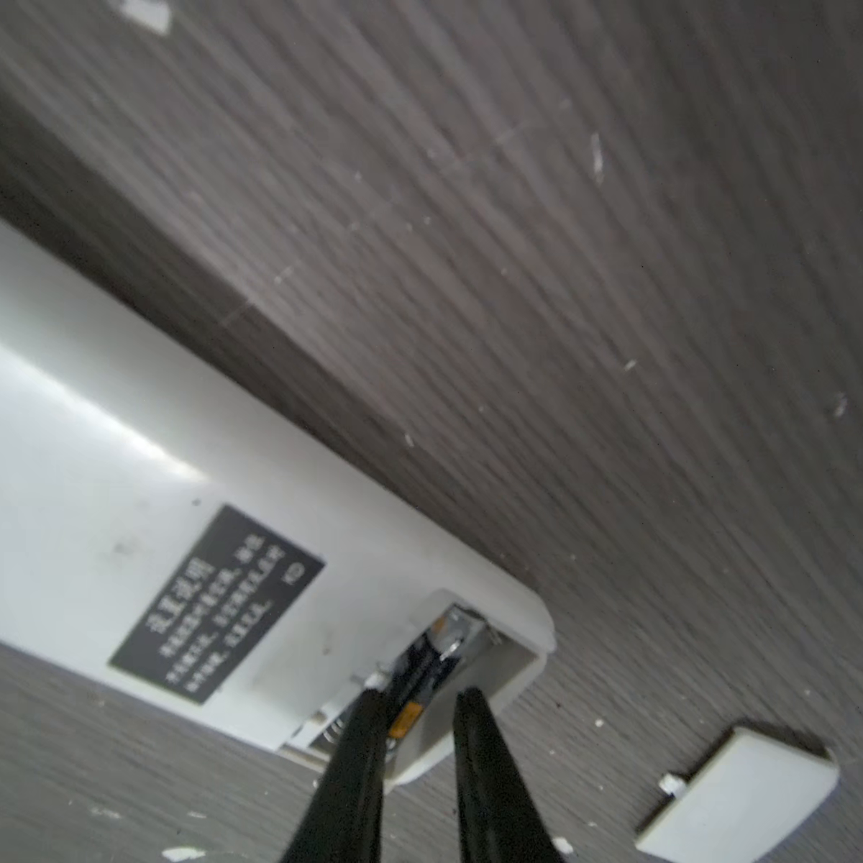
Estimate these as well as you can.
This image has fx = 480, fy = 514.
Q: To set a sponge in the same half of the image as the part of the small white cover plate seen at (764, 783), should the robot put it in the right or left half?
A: Right
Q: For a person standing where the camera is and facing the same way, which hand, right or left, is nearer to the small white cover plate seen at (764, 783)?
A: Right
